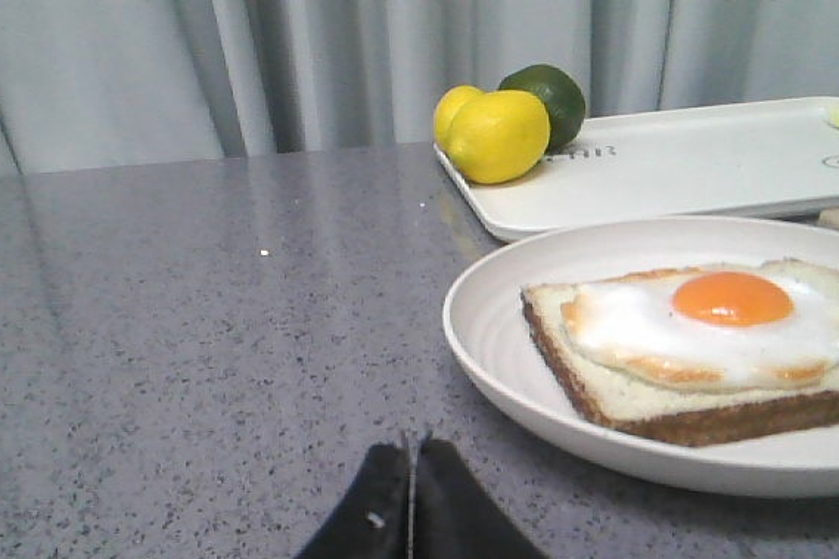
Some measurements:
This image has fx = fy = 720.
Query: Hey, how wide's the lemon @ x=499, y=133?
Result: Around 7.5 centimetres, I'd say.
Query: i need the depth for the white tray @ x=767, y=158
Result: Somewhere near 55.7 centimetres.
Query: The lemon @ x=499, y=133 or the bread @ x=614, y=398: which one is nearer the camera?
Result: I'd say the bread.
